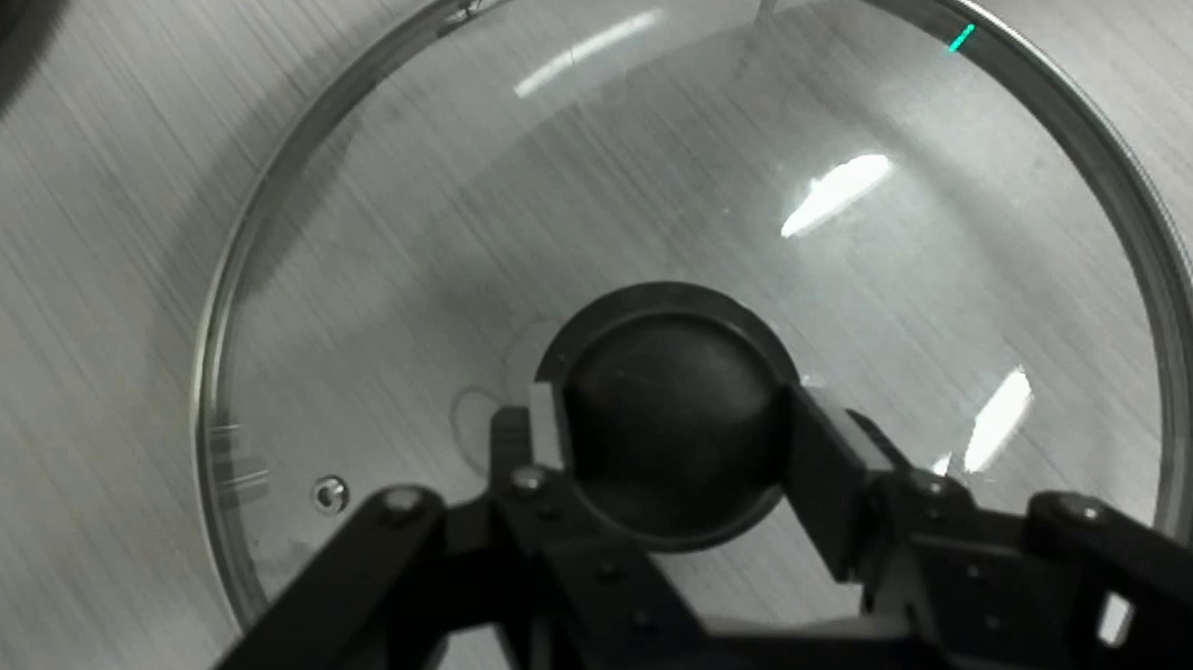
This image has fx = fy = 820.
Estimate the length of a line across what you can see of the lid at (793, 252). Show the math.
Real span ≈ 23.2 cm
Edges: (214, 298), (1168, 223)
Span in the image = √((1168 − 214)² + (298 − 223)²) = 957 px
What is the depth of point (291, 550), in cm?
22.8
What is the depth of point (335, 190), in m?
0.238
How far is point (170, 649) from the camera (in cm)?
23.8
